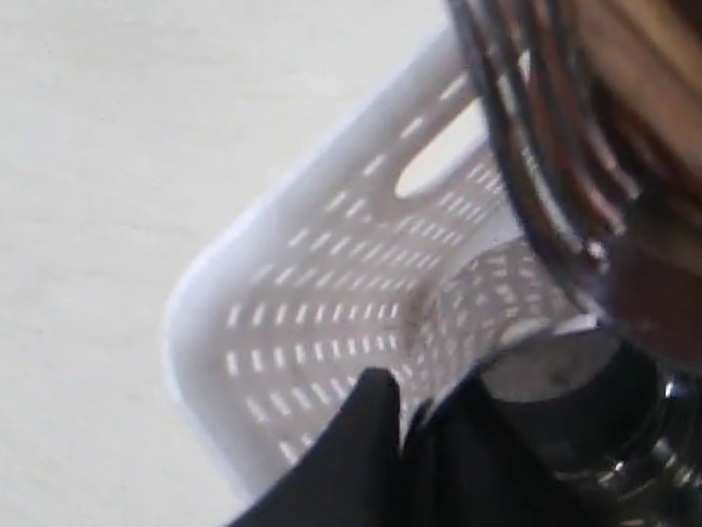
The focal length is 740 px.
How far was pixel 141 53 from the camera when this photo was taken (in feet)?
0.795

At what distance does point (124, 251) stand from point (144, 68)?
2.31 inches

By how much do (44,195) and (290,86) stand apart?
93mm

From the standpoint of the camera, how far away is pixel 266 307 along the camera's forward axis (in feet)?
0.446

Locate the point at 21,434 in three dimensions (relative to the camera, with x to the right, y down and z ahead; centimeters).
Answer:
(-10.5, 5.4, 25.0)

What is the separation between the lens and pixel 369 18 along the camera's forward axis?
214mm

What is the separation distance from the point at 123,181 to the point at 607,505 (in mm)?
172

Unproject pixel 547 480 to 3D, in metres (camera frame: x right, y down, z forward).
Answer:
(0.022, 0.024, 0.084)

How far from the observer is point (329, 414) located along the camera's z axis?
0.147 m

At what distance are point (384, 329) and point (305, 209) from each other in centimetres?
6.6

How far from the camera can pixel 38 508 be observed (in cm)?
24.6

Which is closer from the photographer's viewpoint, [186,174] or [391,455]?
[391,455]

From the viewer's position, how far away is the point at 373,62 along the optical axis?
0.213 meters

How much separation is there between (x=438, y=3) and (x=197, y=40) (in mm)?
78

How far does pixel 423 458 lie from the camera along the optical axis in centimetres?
9.8

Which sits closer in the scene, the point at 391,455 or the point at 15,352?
the point at 391,455

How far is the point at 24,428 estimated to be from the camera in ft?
0.819

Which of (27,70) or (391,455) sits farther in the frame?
(27,70)

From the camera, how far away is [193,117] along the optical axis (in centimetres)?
23.4

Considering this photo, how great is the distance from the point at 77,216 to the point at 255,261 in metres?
0.140

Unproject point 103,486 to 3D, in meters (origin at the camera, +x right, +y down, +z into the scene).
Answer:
(-0.075, 0.068, 0.237)
